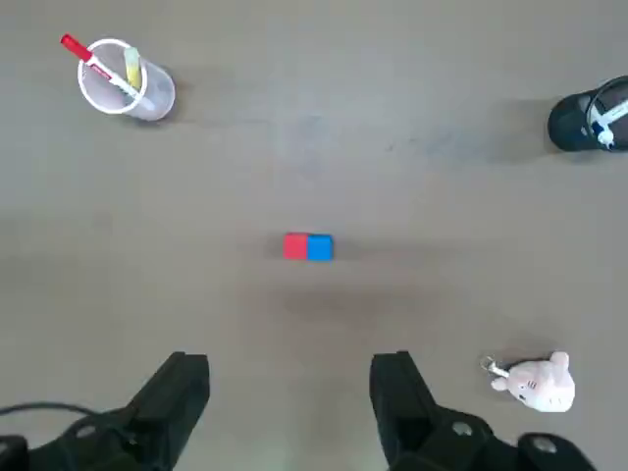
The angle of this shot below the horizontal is 80 deg.
